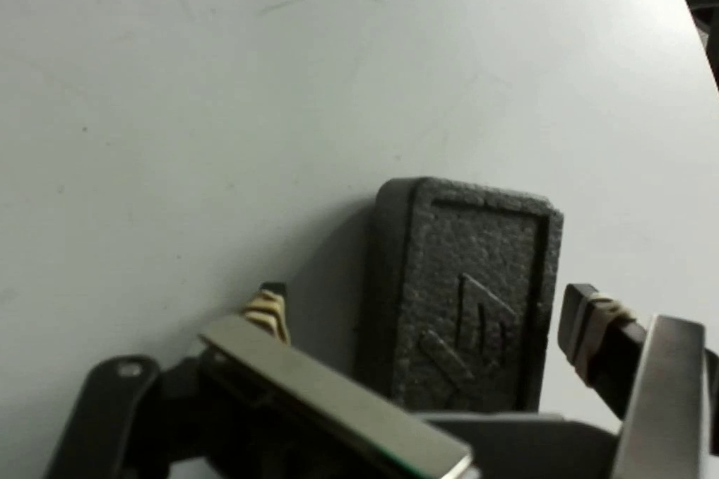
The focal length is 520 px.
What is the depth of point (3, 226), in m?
0.14
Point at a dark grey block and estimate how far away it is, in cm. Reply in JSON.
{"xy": [464, 237], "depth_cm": 14.7}
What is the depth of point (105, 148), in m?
0.15
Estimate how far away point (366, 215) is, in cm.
17.2
